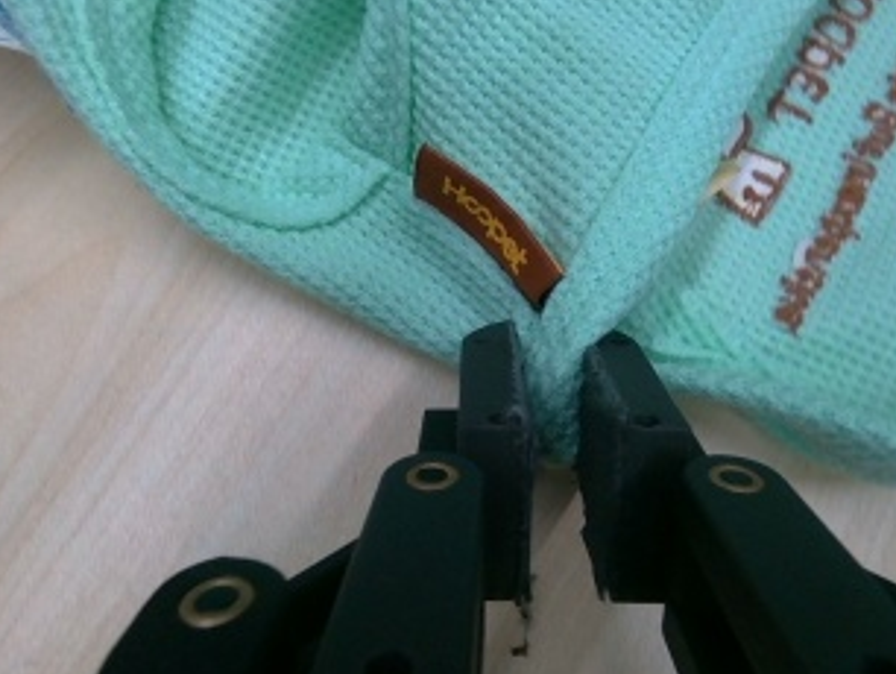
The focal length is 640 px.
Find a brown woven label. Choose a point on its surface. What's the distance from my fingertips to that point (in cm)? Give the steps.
Where the fingertips would meet: at (543, 379), depth: about 11.4 cm
Brown woven label: at (487, 224), depth: about 9.7 cm
Forward = object depth - fingertip depth = 9.7 - 11.4 = -1.7 cm
Right of the fingertips: about -1.0 cm
Down from the fingertips: about -2.5 cm
Straight-line distance = sqrt(forward^2 + right^2 + down^2) = sqrt((-1.7)^2 + (-1.0)^2 + (-2.5)^2) = 3.2 cm
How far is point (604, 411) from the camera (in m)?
0.081
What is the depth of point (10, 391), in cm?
11.7
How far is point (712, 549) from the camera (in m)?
0.063
